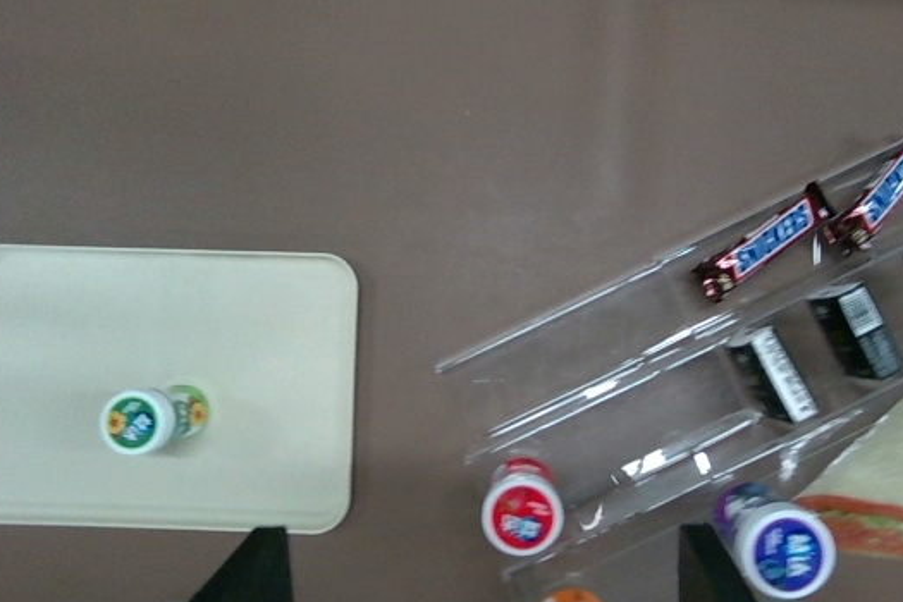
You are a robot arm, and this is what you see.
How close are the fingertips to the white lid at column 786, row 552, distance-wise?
12.3 inches
